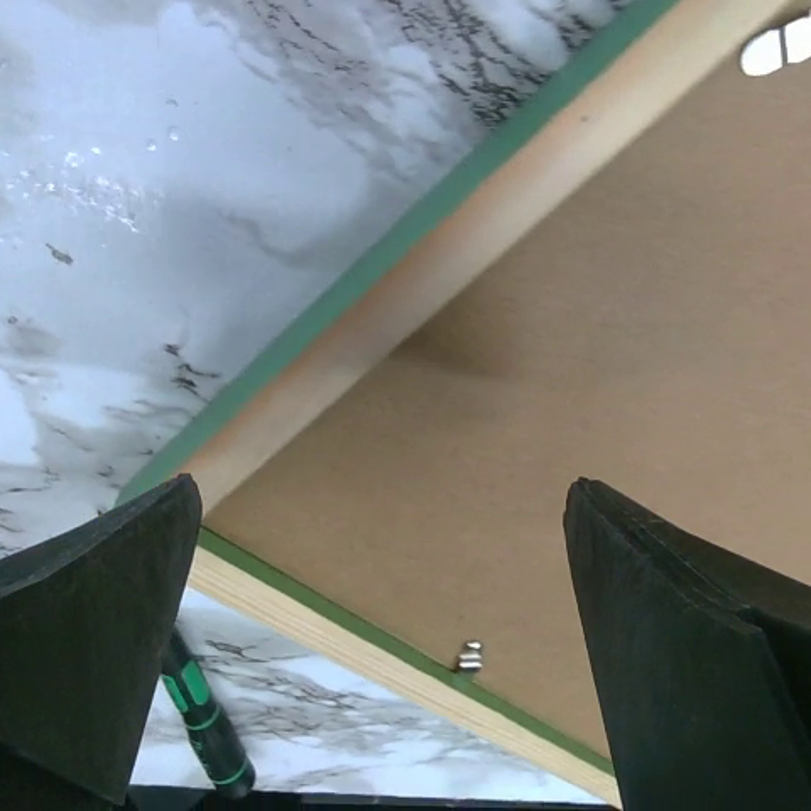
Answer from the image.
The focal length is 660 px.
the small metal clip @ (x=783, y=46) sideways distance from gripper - 3 in right
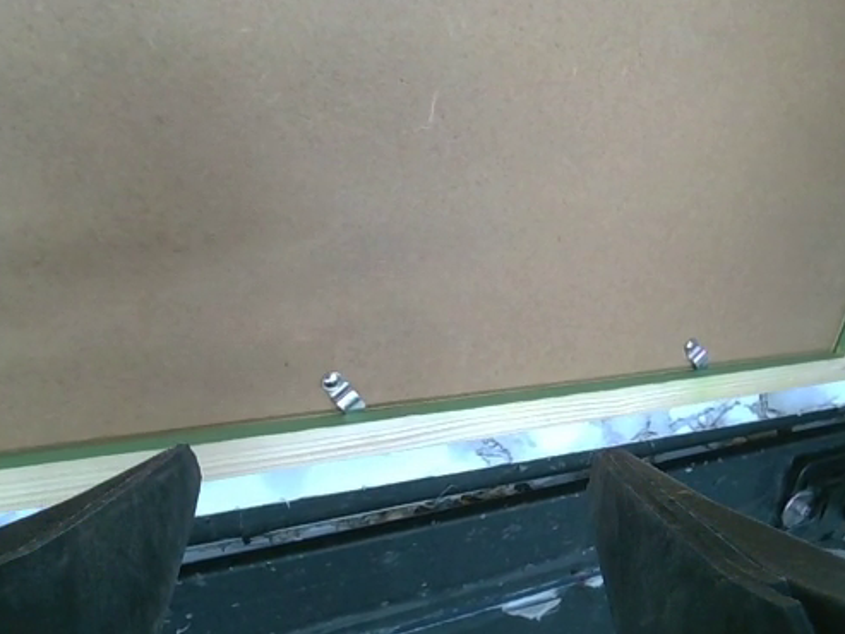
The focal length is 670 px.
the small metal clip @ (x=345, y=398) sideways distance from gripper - 1 in left
